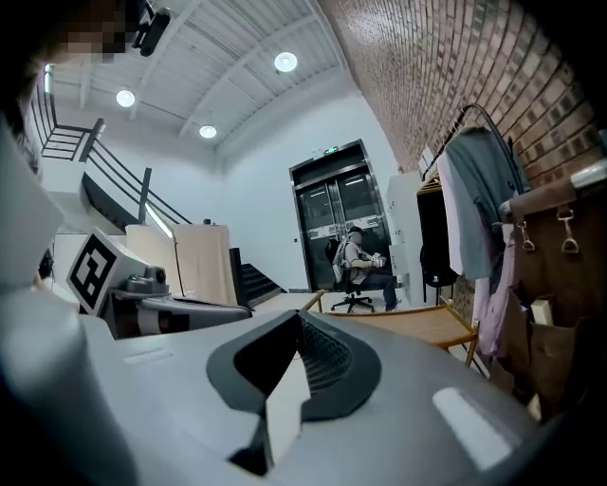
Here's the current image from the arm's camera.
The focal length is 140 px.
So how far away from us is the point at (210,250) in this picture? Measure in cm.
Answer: approx. 246.0 cm
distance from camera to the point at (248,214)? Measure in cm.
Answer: approx. 409.2 cm
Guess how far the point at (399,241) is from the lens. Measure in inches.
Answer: approx. 79.2 in
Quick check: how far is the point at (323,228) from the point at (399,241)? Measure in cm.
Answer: approx. 171.7 cm
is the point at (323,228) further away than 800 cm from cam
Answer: nope
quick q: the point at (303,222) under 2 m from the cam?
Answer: nope
